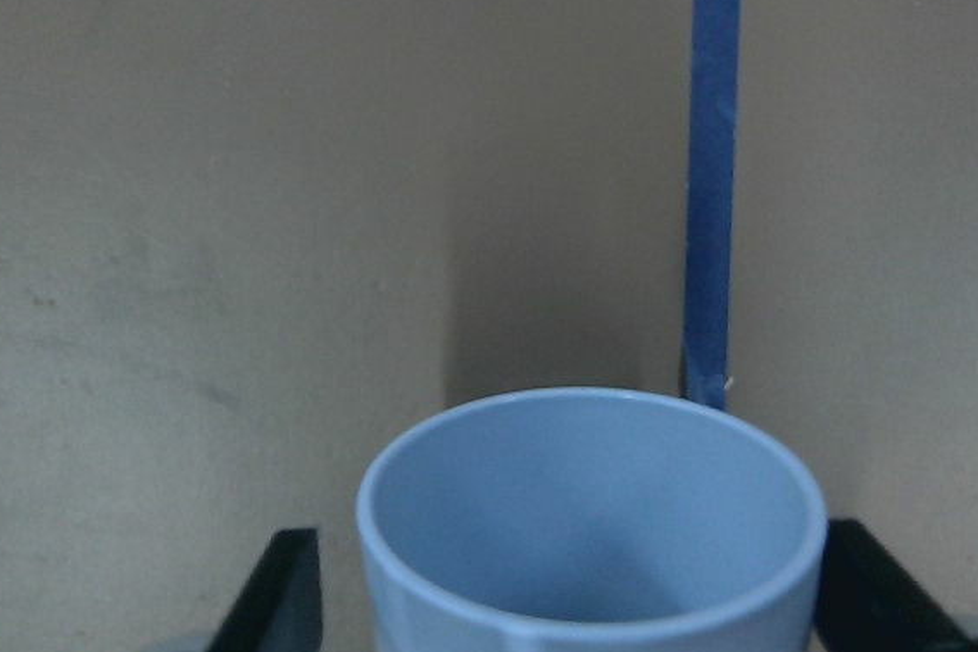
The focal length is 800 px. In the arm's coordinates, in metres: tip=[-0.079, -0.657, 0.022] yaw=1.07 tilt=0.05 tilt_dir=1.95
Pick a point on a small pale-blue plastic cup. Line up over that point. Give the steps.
Small pale-blue plastic cup: at (542, 525)
Where the gripper would land: (556, 519)
Gap right in the picture: about -0.004 m
Gap up in the picture: about -0.001 m
Picture right, in the arm's axes = (cos(yaw), sin(yaw)) = (cos(1.07), sin(1.07)) = (0.480, 0.877)
Picture up, in the arm's axes = (-sin(yaw), cos(yaw)) = (-0.877, 0.480)
Move = gap right * picture right + gap up * picture up = -0.004 * (0.480, 0.877) + (-0.001) * (-0.877, 0.480) = (-0.001, -0.004) m
New position = tip + move = (-0.079, -0.657) + (-0.001, -0.004) = (-0.080, -0.661) m
Length of the move = sqrt((-0.001)^2 + (-0.004)^2) = 0.004 m
Already lined up (within 0.02 m)? 0.004 < 0.02, so yes
